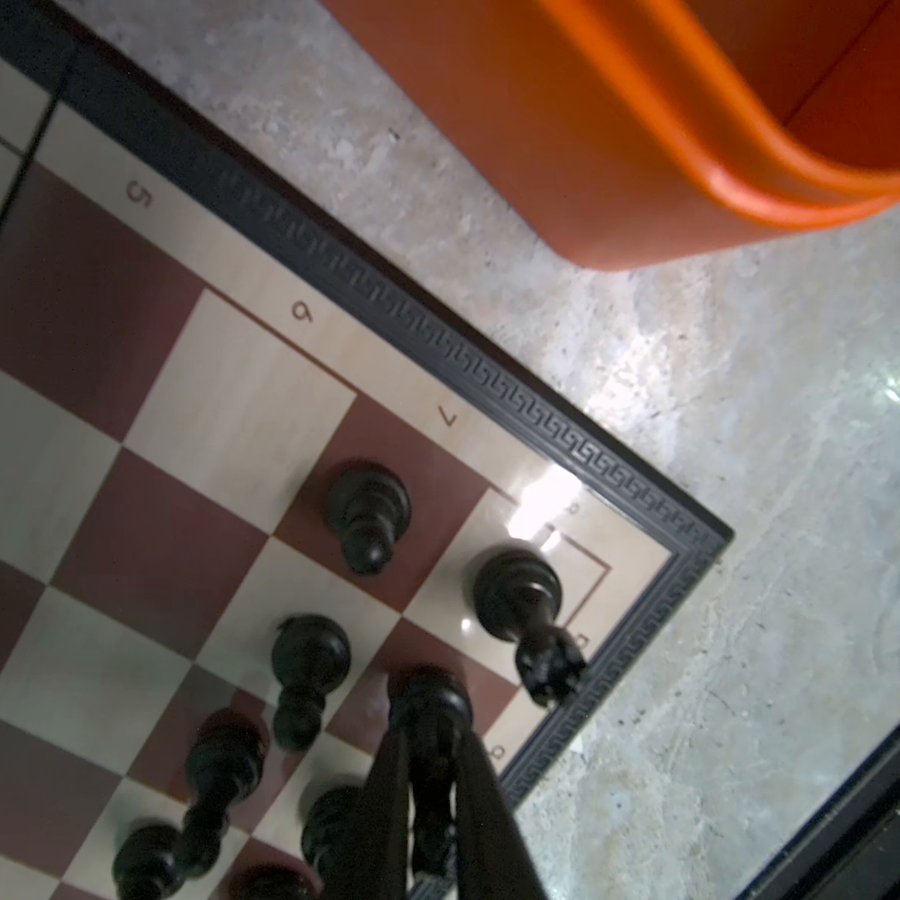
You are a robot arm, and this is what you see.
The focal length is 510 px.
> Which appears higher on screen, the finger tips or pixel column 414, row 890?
The finger tips
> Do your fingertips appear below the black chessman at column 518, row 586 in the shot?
Yep
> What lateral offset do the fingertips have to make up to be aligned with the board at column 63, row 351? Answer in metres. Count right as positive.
-0.062
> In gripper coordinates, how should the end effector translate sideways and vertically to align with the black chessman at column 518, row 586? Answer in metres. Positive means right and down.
0.019, -0.025
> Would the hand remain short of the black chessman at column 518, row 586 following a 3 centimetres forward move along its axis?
Nope
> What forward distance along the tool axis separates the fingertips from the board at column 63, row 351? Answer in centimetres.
2.6
